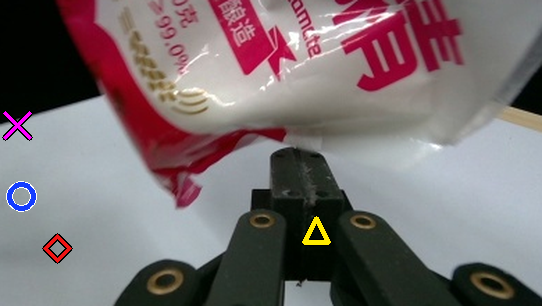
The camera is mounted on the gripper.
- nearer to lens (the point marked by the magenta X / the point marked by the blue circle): the point marked by the blue circle
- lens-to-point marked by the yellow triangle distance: 0.079 m
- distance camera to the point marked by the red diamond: 0.218 m
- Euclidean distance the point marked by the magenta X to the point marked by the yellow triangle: 0.422 m
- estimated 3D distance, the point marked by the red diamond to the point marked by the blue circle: 0.081 m
